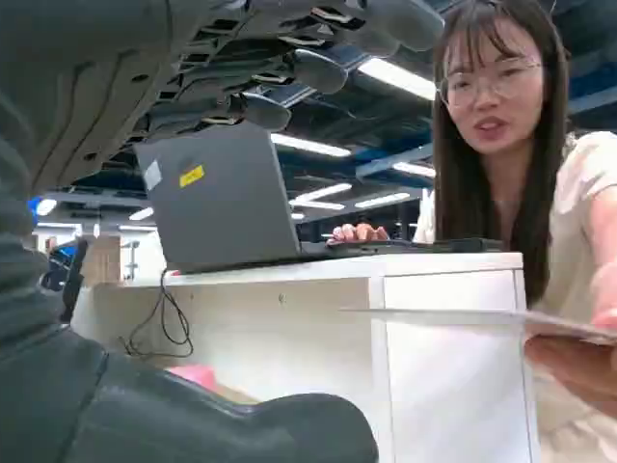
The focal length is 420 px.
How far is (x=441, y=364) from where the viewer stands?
313 mm

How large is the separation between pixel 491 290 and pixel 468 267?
0.04 metres

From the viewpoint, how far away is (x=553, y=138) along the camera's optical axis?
0.56 m

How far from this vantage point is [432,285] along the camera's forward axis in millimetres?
310

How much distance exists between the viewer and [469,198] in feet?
2.03

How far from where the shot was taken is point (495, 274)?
1.133 feet

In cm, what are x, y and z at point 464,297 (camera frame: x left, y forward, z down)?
(-12.4, 32.6, 5.3)

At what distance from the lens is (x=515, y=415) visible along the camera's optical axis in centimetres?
35.2

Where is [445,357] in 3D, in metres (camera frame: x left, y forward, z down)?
(-0.106, 0.316, 0.097)

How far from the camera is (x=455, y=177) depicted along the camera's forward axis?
62.2cm

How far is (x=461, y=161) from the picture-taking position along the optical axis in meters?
0.62

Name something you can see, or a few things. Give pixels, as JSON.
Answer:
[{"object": "card", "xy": [502, 321]}]

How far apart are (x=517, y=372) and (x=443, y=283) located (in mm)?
124
